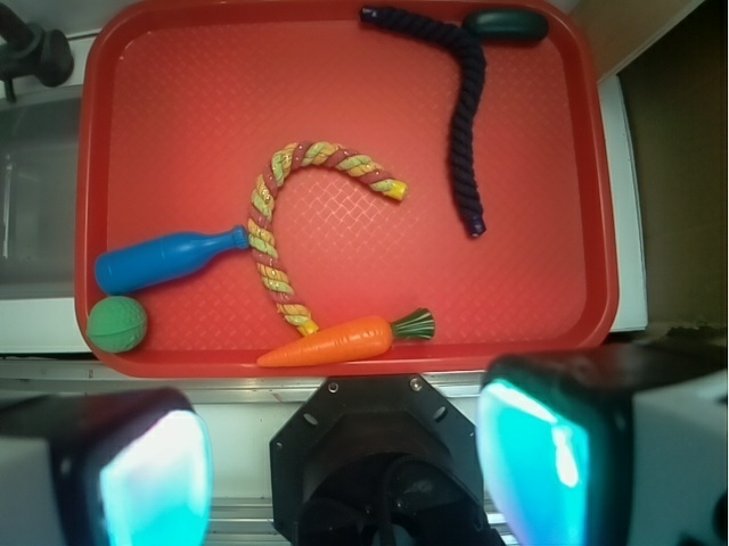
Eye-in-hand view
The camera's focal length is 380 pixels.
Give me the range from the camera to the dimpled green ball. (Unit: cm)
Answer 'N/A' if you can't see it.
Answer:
24.5 centimeters from the camera.
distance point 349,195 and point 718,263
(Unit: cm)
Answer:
They're about 27.5 centimeters apart.
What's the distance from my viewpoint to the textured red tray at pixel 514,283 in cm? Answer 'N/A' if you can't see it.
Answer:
Roughly 29.0 centimeters.
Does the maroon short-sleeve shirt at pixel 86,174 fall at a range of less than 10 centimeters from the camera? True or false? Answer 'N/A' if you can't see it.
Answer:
N/A
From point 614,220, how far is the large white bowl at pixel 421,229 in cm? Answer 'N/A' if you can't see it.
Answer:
N/A
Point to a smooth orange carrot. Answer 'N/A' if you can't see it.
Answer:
330,341
